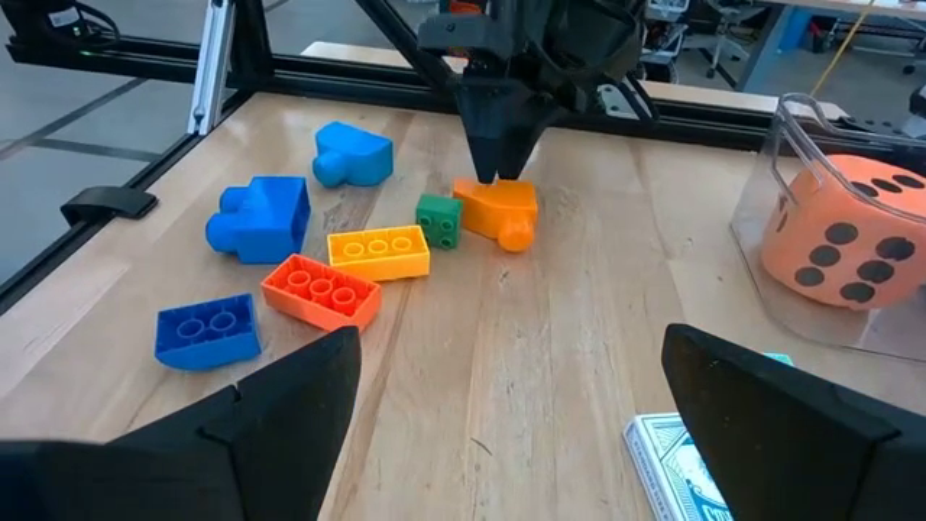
Prompt: The blue brick at [255, 230] is the destination. Which way should the orange dotted die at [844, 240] be pushed: left or right?
A: right
B: left
Response: B

Prompt: right or left: where does the orange dotted die have to go to get to the orange brick at [316, 294]?
A: right
B: left
Response: B

Prompt: Is the orange brick at [316, 294] narrower than a width of 20 mm?
A: No
B: Yes
Response: A

